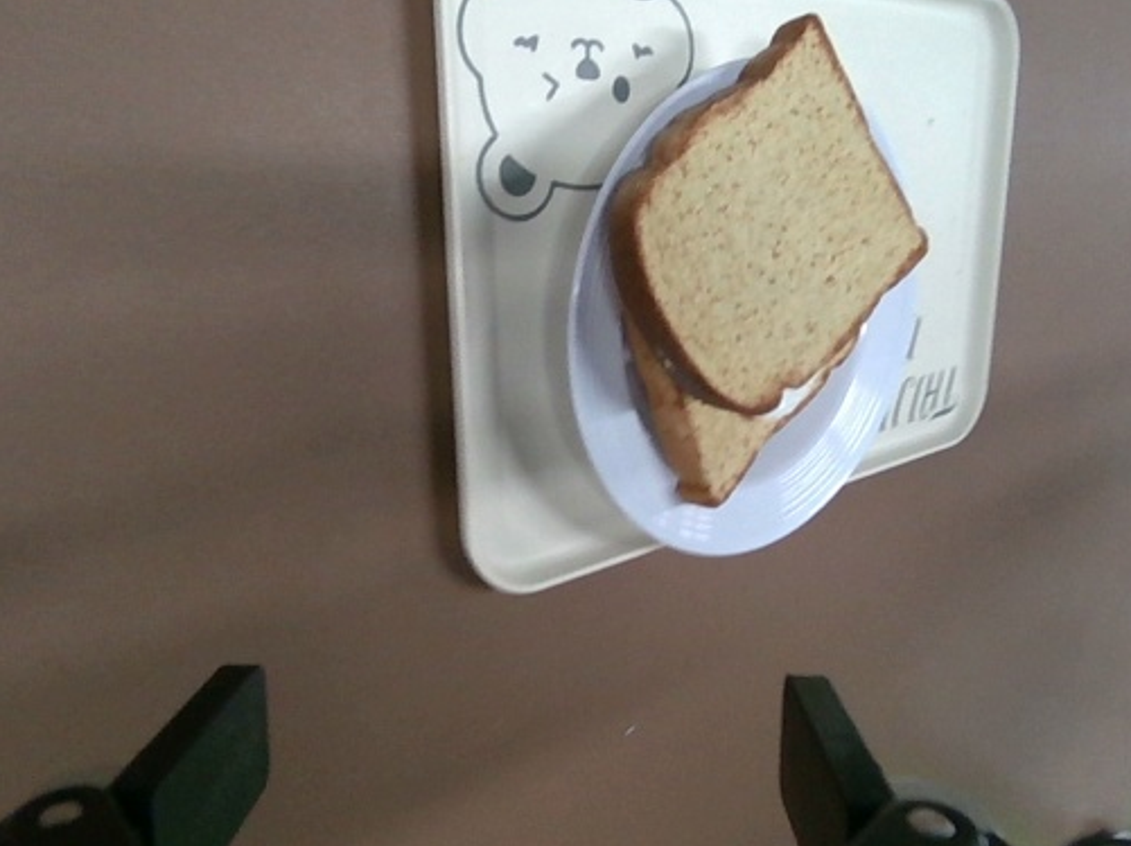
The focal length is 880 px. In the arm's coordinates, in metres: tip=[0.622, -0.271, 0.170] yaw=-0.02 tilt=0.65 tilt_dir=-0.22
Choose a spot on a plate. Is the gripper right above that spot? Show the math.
Plate: at (811, 456)
Going straight down, the gripper lands at: (246, 485)
Gap right in the image ≈ 0.271 m
Gap up in the image ≈ -0.036 m, ignoring height (the point only appears above the landing spot because of the viewpoint)
Image right, in the arm's axes = (cos(yaw), sin(yaw)) = (cos(-0.02), sin(-0.02)) = (1.000, -0.020)
Image up, in the arm's axes = (-sin(yaw), cos(yaw)) = (0.020, 1.000)
Move = gap right · image right + gap up · image up = 0.271 · (1.000, -0.020) + (-0.036) · (0.020, 1.000) = (0.270, -0.041) m
Target = tip + move = (0.622, -0.271) + (0.270, -0.041) = (0.892, -0.312) m
Distance to move = √(0.270² + (-0.041)²) = 0.273 m
Lined up (within 0.02 m)? 0.273 ≥ 0.02, so no
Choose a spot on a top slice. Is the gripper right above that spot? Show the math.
Top slice: at (761, 231)
Going straight down, the gripper lands at: (246, 485)
Gap right in the image ≈ 0.179 m
Gap up in the image ≈ 0.083 m
Image right, in the arm's axes = (cos(yaw), sin(yaw)) = (cos(-0.02), sin(-0.02)) = (1.000, -0.020)
Image up, in the arm's axes = (-sin(yaw), cos(yaw)) = (0.020, 1.000)
Move = gap right · image right + gap up · image up = 0.179 · (1.000, -0.020) + 0.083 · (0.020, 1.000) = (0.181, 0.079) m
Target = tip + move = (0.622, -0.271) + (0.181, 0.079) = (0.803, -0.192) m
Distance to move = √(0.181² + 0.079²) = 0.197 m
Lined up (within 0.02 m)? 0.197 ≥ 0.02, so no
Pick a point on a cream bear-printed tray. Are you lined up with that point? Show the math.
Cream bear-printed tray: at (570, 21)
Going straight down, the gripper lands at: (246, 485)
Gap right in the image ≈ 0.139 m
Gap up in the image ≈ 0.165 m
Image right, in the arm's axes = (cos(yaw), sin(yaw)) = (cos(-0.02), sin(-0.02)) = (1.000, -0.020)
Image up, in the arm's axes = (-sin(yaw), cos(yaw)) = (0.020, 1.000)
Move = gap right · image right + gap up · image up = 0.139 · (1.000, -0.020) + 0.165 · (0.020, 1.000) = (0.142, 0.162) m
Target = tip + move = (0.622, -0.271) + (0.142, 0.162) = (0.764, -0.109) m
Distance to move = √(0.142² + 0.162²) = 0.215 m
Lined up (within 0.02 m)? 0.215 ≥ 0.02, so no
